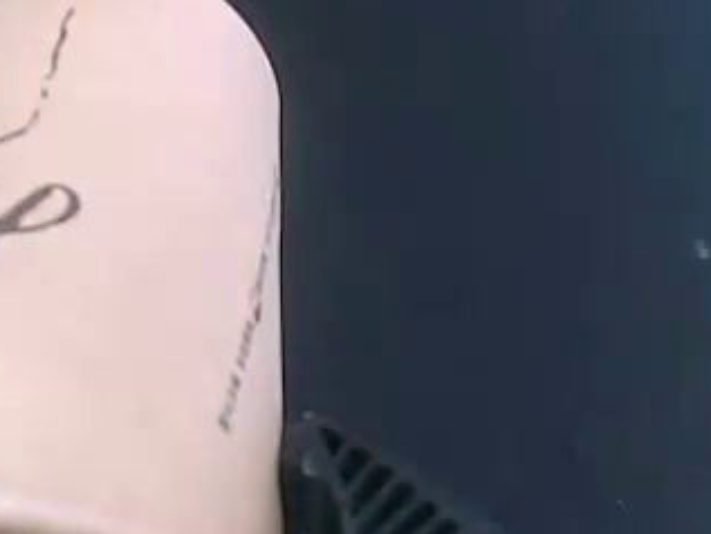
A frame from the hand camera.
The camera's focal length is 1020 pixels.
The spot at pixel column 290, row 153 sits 11 inches from the camera.
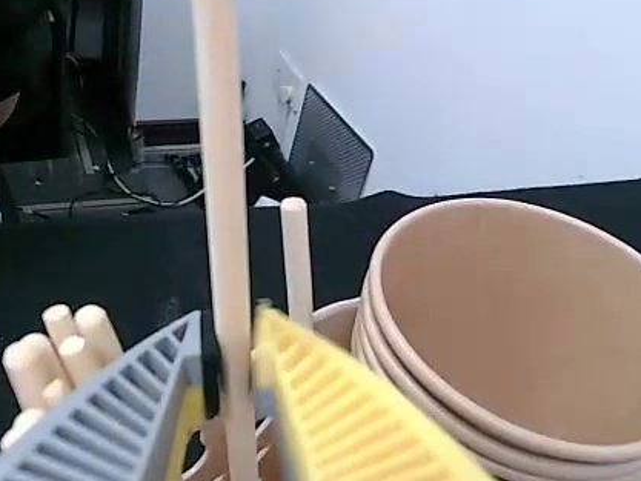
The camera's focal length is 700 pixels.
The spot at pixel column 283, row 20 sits 58 inches from the camera.
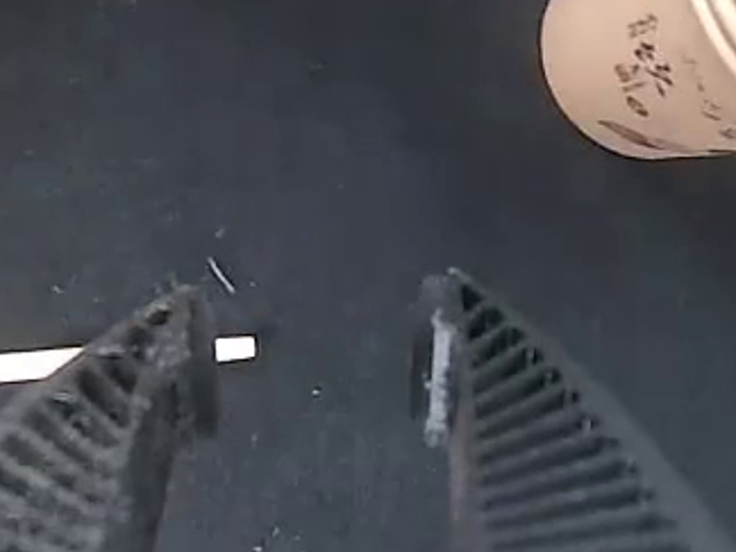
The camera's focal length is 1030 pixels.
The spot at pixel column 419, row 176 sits 9 inches from the camera.
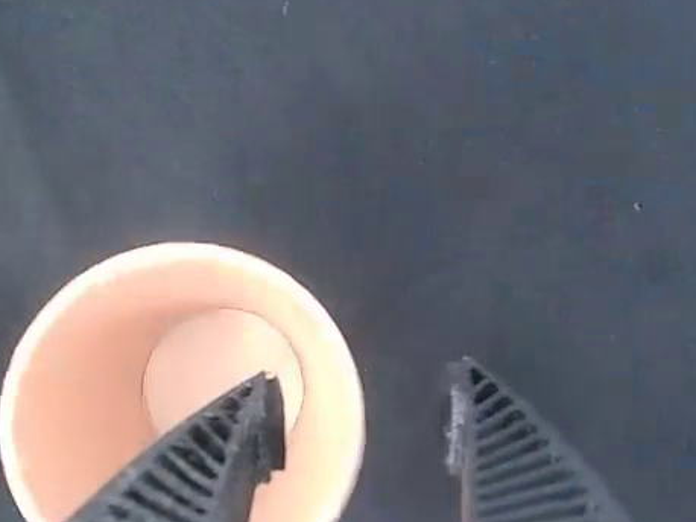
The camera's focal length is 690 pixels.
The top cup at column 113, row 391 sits 8 inches from the camera.
